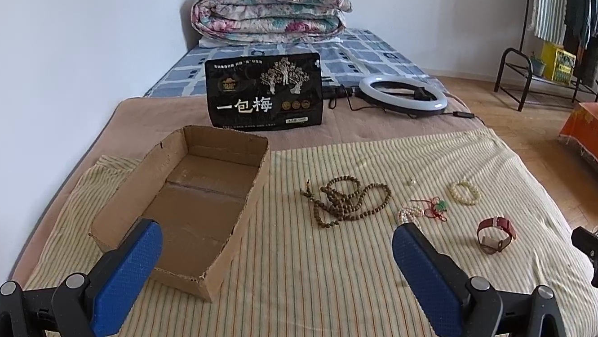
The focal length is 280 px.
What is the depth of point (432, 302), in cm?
7.0
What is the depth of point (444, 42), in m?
1.678
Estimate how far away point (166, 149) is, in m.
0.436
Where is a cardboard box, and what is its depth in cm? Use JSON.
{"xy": [200, 183], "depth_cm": 42.8}
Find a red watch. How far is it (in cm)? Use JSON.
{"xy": [489, 244], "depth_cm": 29.3}
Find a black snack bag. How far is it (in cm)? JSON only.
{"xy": [267, 92], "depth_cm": 55.9}
